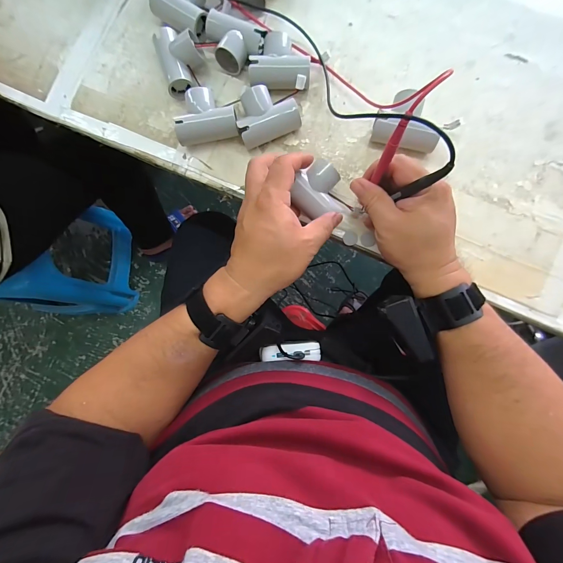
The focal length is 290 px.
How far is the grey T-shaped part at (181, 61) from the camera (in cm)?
37.0
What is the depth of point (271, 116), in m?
0.336
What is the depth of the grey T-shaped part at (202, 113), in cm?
36.2
